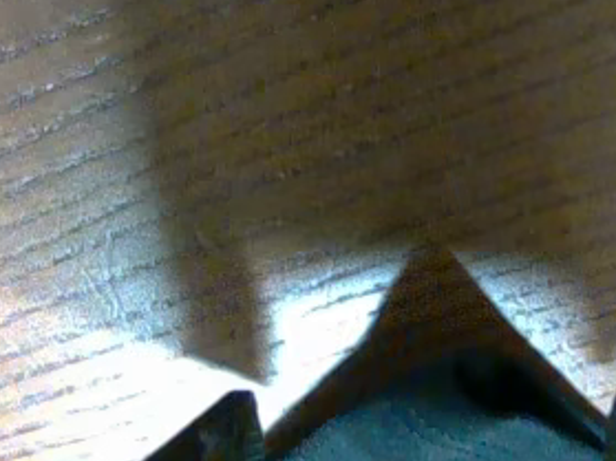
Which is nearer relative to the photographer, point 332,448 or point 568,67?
point 568,67

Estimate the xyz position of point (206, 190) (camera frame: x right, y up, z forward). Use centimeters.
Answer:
(-1.3, 0.5, 9.9)

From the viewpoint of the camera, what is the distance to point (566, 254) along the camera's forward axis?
9.6cm

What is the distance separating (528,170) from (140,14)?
5.3cm

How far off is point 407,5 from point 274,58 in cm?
1.8

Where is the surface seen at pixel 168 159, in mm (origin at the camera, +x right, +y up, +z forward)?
(-18, 9, 98)

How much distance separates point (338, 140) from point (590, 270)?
0.04m

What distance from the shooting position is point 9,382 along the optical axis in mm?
114

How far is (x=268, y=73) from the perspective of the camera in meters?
0.09

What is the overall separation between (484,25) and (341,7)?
1.8 cm

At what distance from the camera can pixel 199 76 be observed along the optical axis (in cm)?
9.3

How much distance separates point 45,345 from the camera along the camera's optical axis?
0.11m

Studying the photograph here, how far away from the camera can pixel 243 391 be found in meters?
0.11

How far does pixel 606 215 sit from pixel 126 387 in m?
0.07

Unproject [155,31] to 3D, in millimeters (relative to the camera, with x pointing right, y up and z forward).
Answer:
(-18, 25, 91)

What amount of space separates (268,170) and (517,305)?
40 millimetres

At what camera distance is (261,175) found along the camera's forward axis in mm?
97

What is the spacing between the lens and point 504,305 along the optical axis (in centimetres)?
10.0

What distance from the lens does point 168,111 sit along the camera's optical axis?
9.5 cm

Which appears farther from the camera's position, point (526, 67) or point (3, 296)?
point (3, 296)
